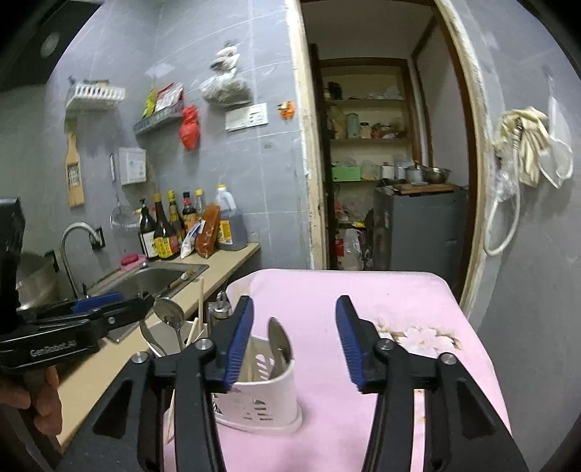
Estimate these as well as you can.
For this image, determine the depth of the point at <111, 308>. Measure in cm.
Estimated at 12.0 cm.

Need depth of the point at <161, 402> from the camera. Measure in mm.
Maybe 60 mm.

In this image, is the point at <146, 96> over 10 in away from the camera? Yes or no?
Yes

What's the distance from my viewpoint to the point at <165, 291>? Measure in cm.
About 66.4 cm from the camera.

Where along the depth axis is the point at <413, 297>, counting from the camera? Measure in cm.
The camera is 44.0 cm from the point at <413, 297>.

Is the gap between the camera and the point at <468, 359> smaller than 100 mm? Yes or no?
No

